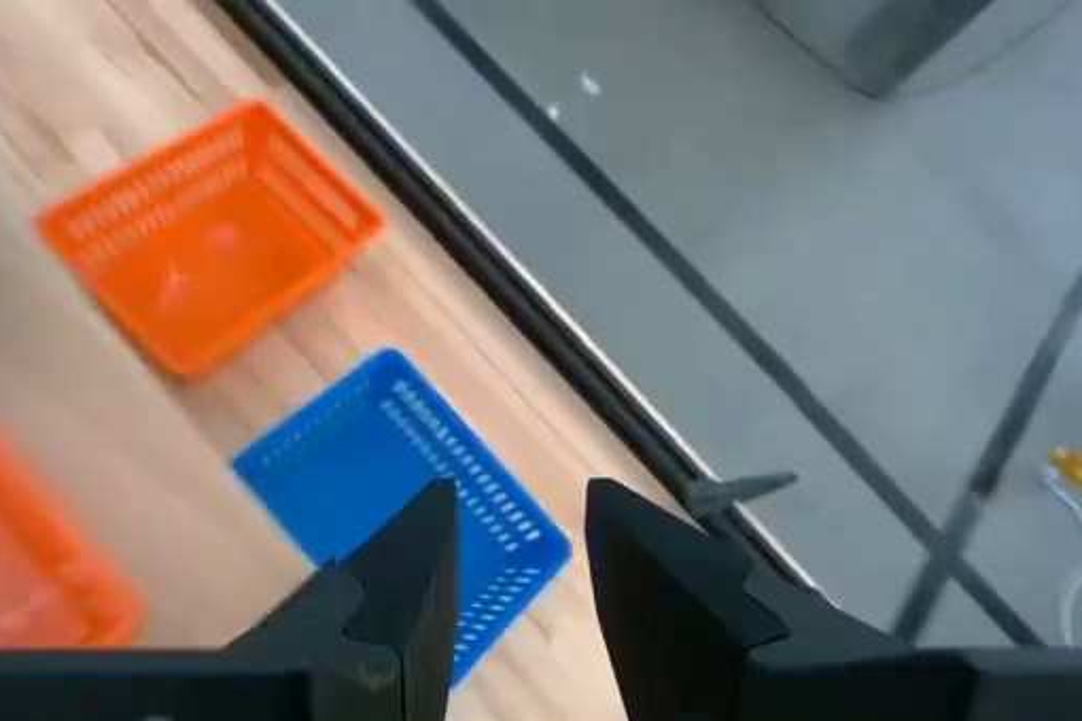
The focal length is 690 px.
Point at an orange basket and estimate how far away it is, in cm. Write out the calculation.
Position in the image: (204, 240)
Edges: (158, 154), (279, 317)
Apparent size = √((279 - 158)² + (317 - 154)²) = 203 px
Real size ≈ 11.9 cm
Distance = focal length × real size / apparent size = 690 × 11.9 / 203 = 40.4 cm
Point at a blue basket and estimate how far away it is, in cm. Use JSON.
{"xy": [378, 437], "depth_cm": 42.5}
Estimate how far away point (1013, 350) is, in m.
2.140
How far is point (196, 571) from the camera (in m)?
0.232
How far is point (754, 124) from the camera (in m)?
2.119
